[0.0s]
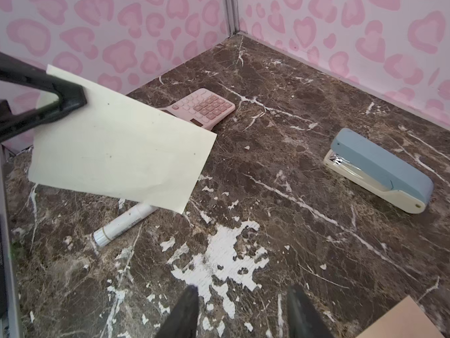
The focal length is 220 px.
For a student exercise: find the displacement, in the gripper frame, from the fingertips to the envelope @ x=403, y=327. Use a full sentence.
I can touch the envelope @ x=403, y=327 with my fingertips by moving 19.0 centimetres to the right, 20.0 centimetres down and 8.1 centimetres forward.

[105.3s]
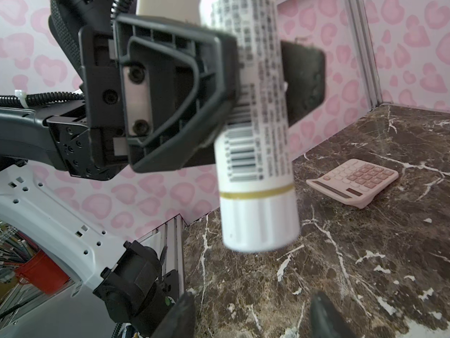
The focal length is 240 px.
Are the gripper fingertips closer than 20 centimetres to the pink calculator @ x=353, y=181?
no

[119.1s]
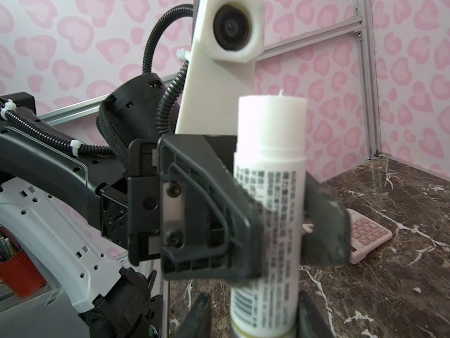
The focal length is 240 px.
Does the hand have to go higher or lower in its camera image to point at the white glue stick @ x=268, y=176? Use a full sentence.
Judging by the wrist camera, the tool tip reaches alignment with the white glue stick @ x=268, y=176 by moving up.

